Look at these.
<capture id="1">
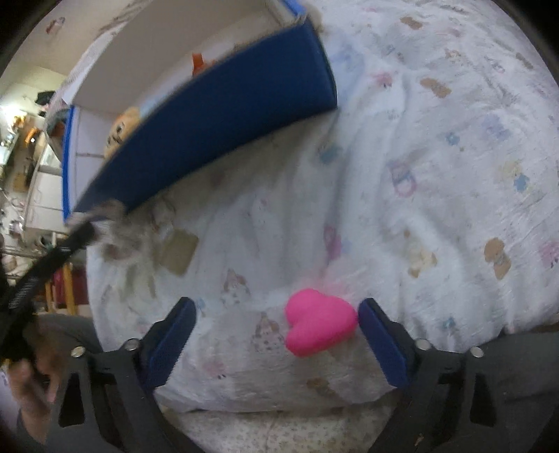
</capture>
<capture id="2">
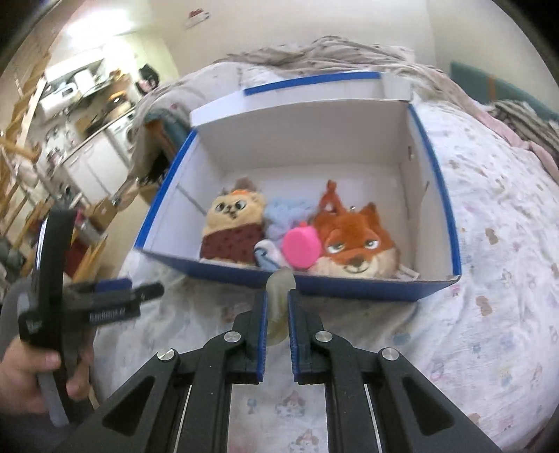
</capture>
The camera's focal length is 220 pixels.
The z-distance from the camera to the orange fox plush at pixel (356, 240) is 0.222 metres.
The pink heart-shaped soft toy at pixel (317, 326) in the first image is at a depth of 0.108 metres.
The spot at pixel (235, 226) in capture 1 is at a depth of 0.185 metres.
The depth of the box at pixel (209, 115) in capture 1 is 0.122 metres.
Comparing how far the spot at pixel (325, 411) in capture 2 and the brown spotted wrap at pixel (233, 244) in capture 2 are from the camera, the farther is the brown spotted wrap at pixel (233, 244) in capture 2.
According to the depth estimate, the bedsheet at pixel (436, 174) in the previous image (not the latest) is 0.114 metres from the camera.
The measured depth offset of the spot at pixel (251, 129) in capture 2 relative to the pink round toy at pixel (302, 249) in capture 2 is 0.066 metres.
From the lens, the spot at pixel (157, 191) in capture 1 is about 0.233 metres away.
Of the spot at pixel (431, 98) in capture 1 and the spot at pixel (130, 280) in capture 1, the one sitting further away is the spot at pixel (130, 280) in capture 1.
